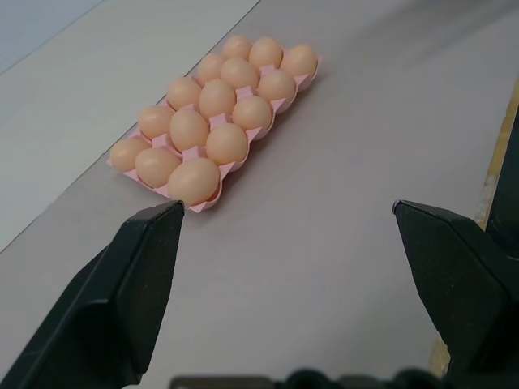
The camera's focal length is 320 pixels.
[request] Is the egg at pixel 193,181 more than 3 centimetres in width?
[reply] Yep
